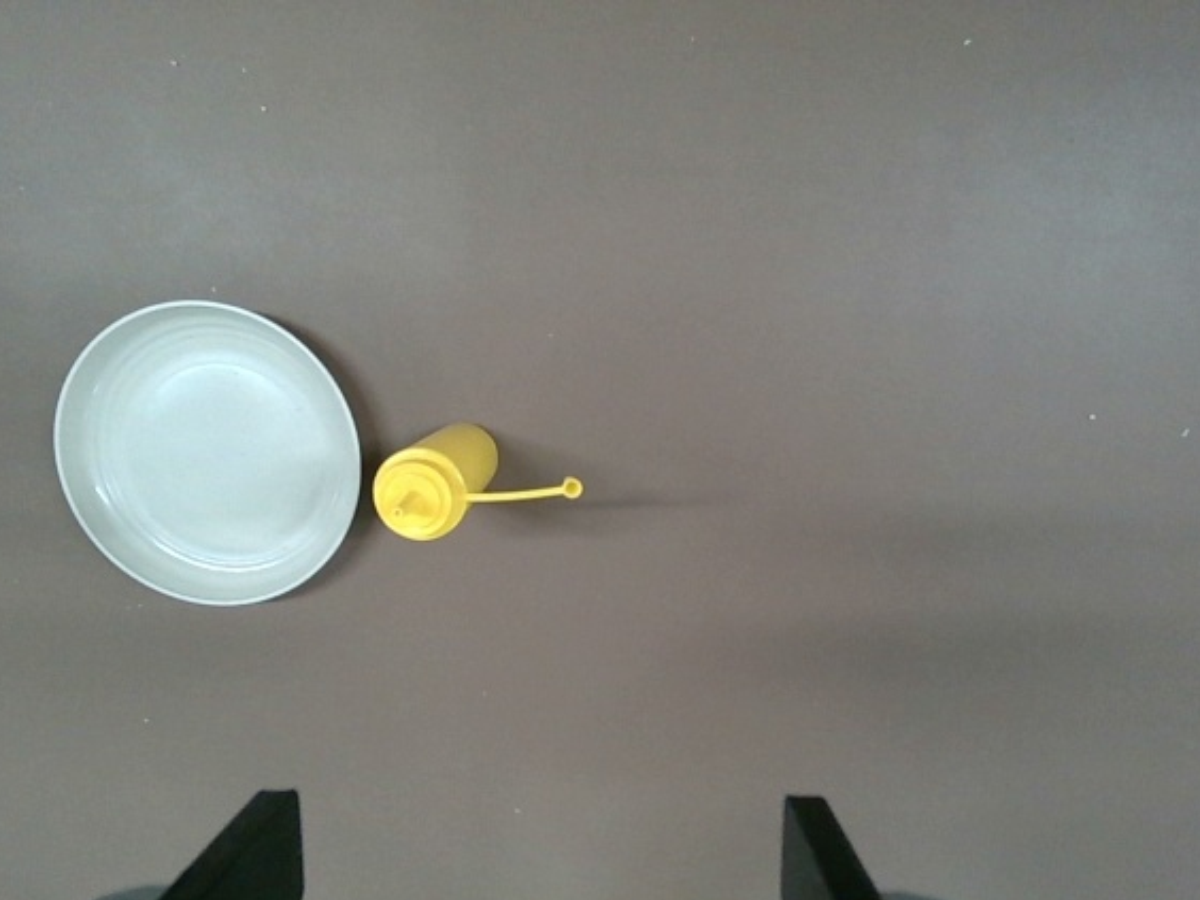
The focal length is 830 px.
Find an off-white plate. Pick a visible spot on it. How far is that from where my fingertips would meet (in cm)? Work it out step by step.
Where the fingertips would meet: at (548, 814), depth ≈ 16.4 cm
Off-white plate: at (207, 456), depth ≈ 54.5 cm
Ahead = object depth − fingertip depth = 54.5 − 16.4 = 38.1 cm
Right of the fingertips ≈ -25.2 cm
Down from the fingertips ≈ -9.8 cm
Straight-line distance = √(ahead² + right² + down²) = √(38.1² + (-25.2)² + (-9.8)²) = 46.7 cm
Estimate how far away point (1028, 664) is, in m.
0.58
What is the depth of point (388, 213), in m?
0.52
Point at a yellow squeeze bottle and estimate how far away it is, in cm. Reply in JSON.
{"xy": [430, 484], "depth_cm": 40.3}
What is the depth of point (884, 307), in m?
0.53
